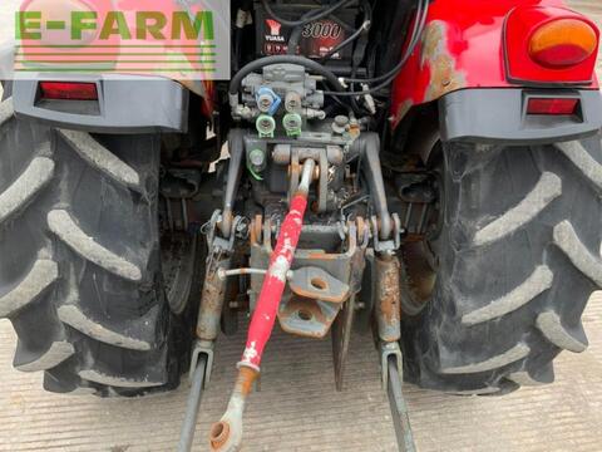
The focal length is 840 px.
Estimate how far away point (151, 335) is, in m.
2.589
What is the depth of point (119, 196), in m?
2.401
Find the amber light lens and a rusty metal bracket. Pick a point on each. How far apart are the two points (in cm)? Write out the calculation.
Amber light lens: at (562, 43), depth ~ 216.8 cm
Rusty metal bracket: at (317, 285), depth ~ 237.2 cm
Gap in the image plane ~ 89.1 cm
Depth gap = 237.2 - 216.8 = 20.4 cm
Straight-line distance = sqrt(gap in the image plane**2 + depth gap**2) = sqrt(89.1**2 + 20.4**2) = 91.4 cm
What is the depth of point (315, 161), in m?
2.564
